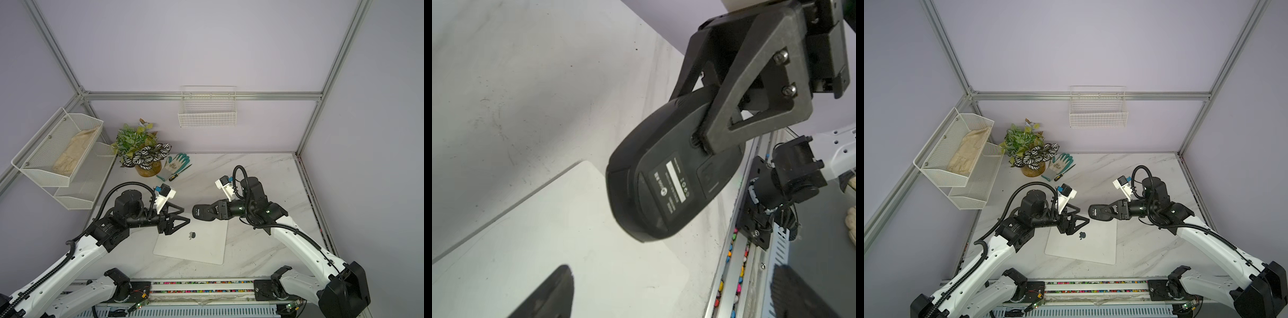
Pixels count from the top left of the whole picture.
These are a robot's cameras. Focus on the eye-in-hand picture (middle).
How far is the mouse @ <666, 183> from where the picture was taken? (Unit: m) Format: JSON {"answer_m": 0.125}
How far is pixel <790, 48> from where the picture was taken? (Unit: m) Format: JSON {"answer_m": 0.128}
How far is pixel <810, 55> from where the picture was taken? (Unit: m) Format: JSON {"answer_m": 0.141}
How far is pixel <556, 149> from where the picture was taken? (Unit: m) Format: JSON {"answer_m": 0.389}
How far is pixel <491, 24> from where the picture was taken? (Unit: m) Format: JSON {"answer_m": 0.453}
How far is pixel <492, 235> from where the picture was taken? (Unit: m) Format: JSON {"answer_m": 0.299}
